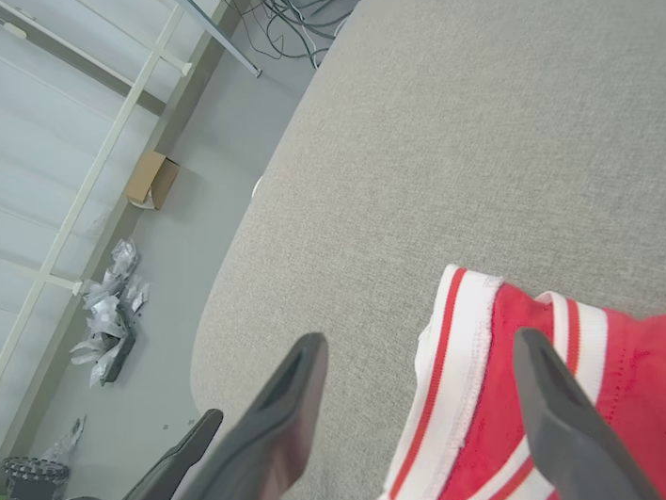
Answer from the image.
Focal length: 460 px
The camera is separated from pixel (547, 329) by 5.2 inches.
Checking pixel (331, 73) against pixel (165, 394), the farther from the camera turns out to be pixel (165, 394).
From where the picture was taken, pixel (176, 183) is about 81.7 inches away.
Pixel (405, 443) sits 6.5 inches from the camera.
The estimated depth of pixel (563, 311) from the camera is 5.1 inches.
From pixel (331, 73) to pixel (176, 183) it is 69.0 inches.
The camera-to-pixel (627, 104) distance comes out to 6.9 inches.
